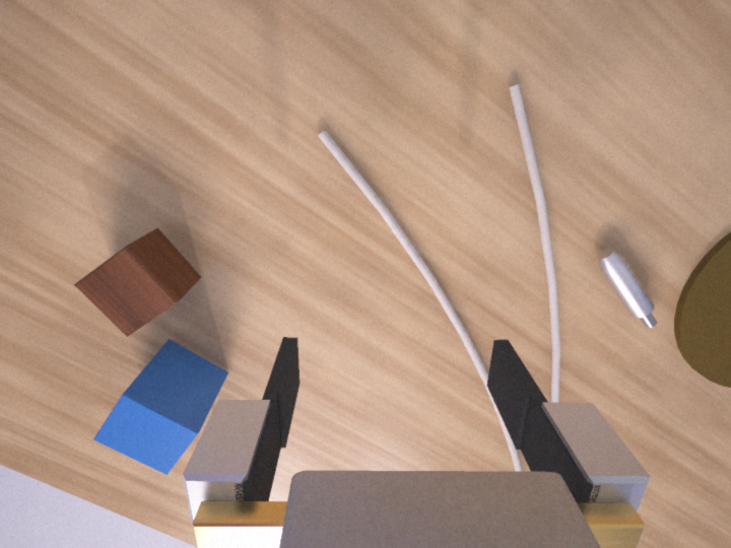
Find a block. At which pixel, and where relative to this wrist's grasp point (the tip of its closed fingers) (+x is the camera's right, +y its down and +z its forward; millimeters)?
(139,282), offset (-101, -28, 16)

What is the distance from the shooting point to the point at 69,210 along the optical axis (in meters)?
0.182

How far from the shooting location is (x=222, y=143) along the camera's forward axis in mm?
173

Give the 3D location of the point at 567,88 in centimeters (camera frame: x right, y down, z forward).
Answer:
(8.2, -7.6, 16.8)

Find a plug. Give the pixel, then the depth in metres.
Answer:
[626,286], 0.189 metres

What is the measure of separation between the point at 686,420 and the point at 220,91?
0.964ft

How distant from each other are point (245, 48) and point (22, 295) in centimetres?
15.8

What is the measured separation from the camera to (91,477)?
9.41 inches

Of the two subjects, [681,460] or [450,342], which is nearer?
[450,342]

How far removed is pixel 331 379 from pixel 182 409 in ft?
0.240

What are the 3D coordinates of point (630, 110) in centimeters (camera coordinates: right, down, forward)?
(11.1, -6.8, 17.1)

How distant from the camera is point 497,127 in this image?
17.3 centimetres

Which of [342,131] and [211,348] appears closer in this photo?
[342,131]

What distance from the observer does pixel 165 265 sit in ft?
0.574

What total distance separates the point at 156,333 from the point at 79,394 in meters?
0.060

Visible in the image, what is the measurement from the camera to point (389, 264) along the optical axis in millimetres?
194

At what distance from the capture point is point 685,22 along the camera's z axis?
160 mm

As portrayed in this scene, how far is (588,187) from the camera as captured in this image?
0.599ft

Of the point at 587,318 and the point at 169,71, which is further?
the point at 587,318
